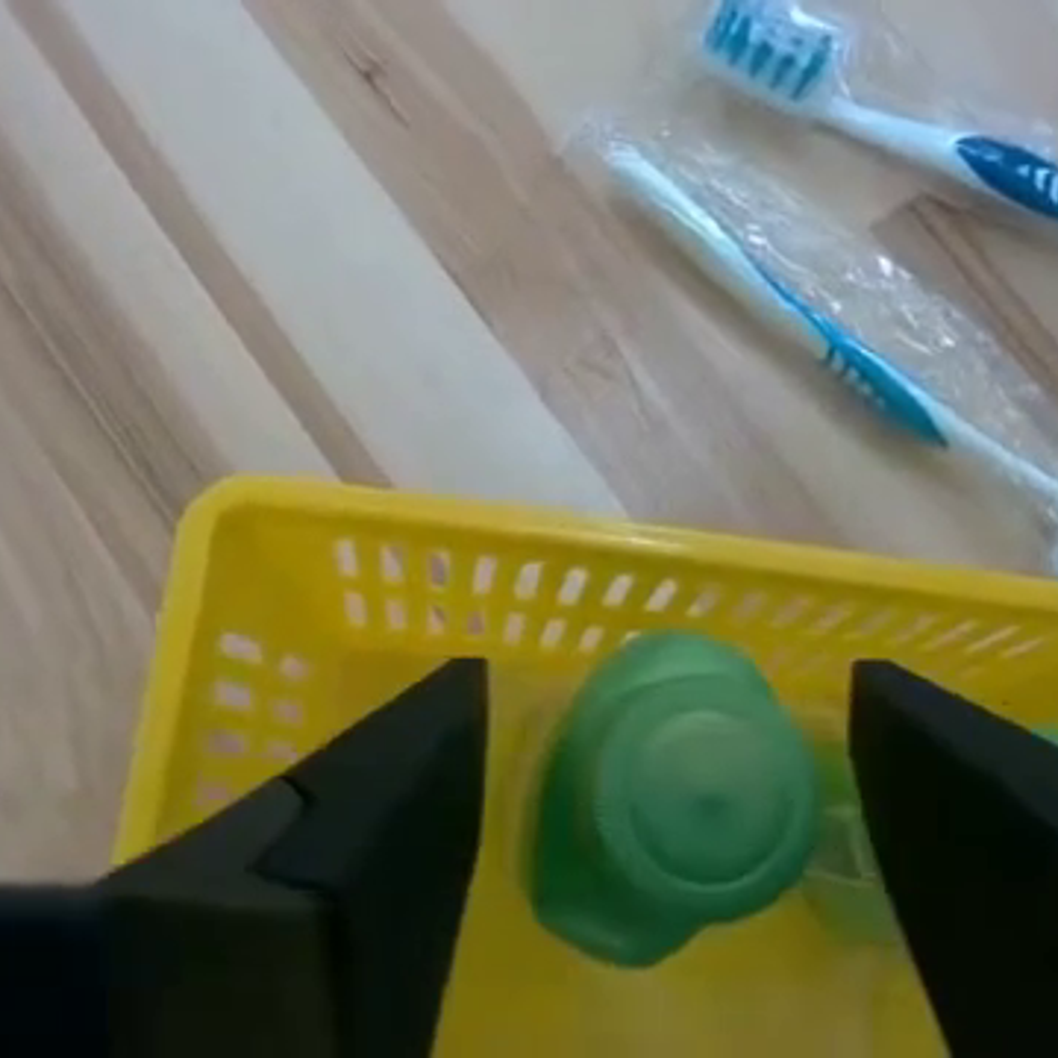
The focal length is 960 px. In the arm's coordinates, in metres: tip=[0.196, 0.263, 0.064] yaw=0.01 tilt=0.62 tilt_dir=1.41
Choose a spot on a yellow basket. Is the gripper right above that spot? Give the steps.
Yellow basket: at (315, 601)
Where the gripper would land: (590, 733)
Gap right in the image ≈ -0.051 m
Gap up in the image ≈ 0.021 m
Image right, in the arm's axes = (cos(yaw), sin(yaw)) = (cos(0.01), sin(0.01)) = (1.000, 0.010)
Image up, in the arm's axes = (-sin(yaw), cos(yaw)) = (-0.010, 1.000)
Move = gap right × image right + gap up × image up = -0.051 × (1.000, 0.010) + 0.021 × (-0.010, 1.000) = (-0.051, 0.020) m
Goal = tip + move = (0.196, 0.263) + (-0.051, 0.020) = (0.145, 0.283) m
Length of the move = √((-0.051)² + 0.020²) = 0.055 m
Lined up (within 0.02 m)? 0.055 ≥ 0.02, so no
